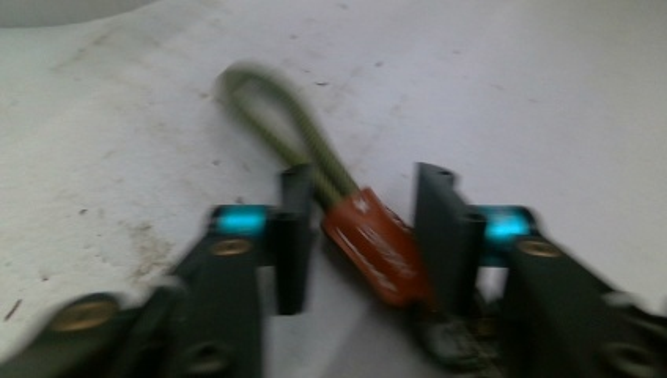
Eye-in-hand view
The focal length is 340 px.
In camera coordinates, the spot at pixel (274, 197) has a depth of 4.5 inches.
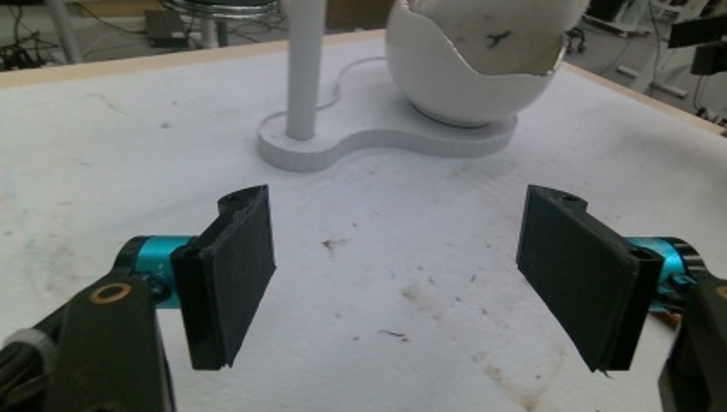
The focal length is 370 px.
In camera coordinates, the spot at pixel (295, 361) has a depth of 6.1 inches.
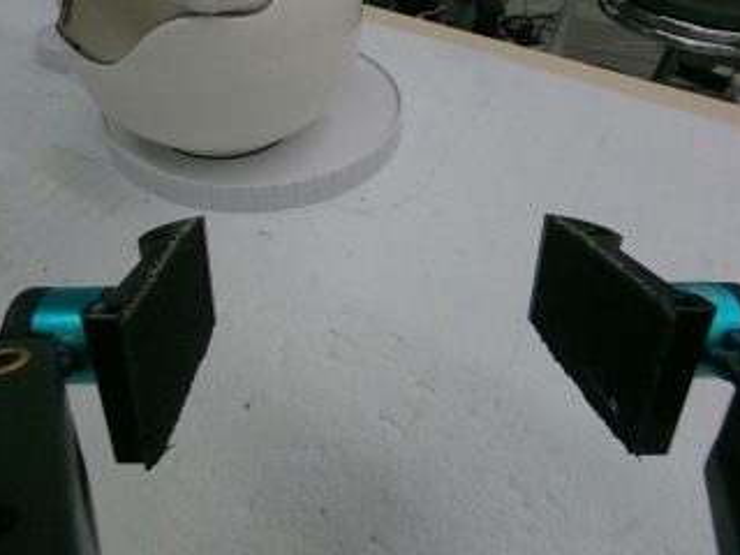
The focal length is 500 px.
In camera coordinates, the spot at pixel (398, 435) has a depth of 6.7 inches.
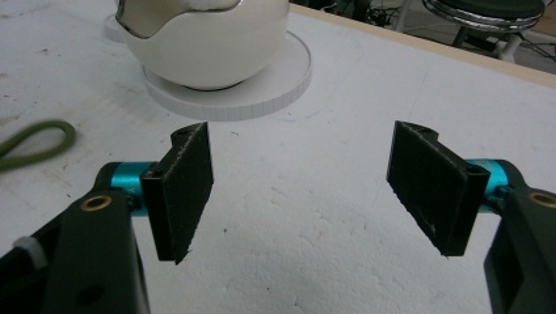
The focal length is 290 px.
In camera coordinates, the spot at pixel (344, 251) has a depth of 6.6 inches.
